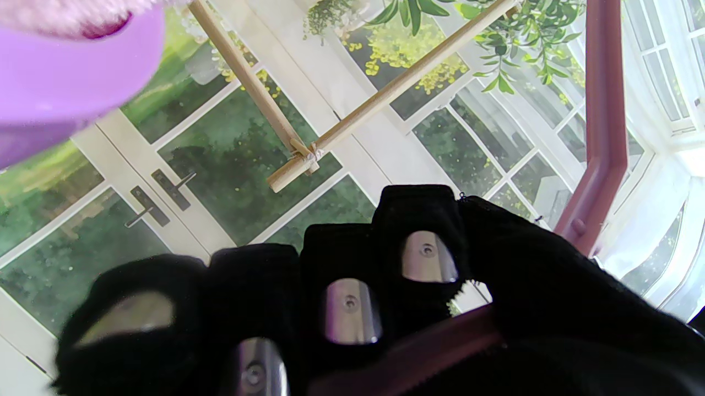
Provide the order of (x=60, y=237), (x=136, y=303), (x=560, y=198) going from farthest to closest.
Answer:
(x=560, y=198) → (x=60, y=237) → (x=136, y=303)

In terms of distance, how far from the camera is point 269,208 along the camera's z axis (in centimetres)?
48.7

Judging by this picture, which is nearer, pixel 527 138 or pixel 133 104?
pixel 133 104

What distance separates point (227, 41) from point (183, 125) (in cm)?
25.0

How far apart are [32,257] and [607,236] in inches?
37.96

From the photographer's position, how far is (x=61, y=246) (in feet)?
1.474

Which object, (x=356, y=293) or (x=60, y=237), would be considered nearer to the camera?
(x=356, y=293)

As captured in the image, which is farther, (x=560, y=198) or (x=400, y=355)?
(x=560, y=198)

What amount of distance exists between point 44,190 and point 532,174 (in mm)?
807

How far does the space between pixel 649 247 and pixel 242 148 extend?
2.571 feet

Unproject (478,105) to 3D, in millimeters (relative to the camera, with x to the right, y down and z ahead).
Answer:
(254, -175, 555)

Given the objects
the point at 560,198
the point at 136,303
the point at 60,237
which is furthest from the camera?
the point at 560,198

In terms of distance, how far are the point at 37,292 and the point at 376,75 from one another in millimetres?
631

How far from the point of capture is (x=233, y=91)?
0.475 meters

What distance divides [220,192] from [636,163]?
796mm

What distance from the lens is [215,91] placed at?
47.2 centimetres

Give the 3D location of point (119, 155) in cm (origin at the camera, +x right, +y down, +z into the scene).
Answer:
(-33.9, -6.8, 45.9)

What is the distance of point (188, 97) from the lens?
46.8 cm

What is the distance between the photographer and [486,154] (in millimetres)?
548

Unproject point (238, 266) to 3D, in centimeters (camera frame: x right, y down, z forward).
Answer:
(-2.9, 1.9, 8.4)

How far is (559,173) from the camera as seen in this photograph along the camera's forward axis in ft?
1.851

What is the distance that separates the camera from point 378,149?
1.700 ft

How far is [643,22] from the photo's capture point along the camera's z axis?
59.8 cm
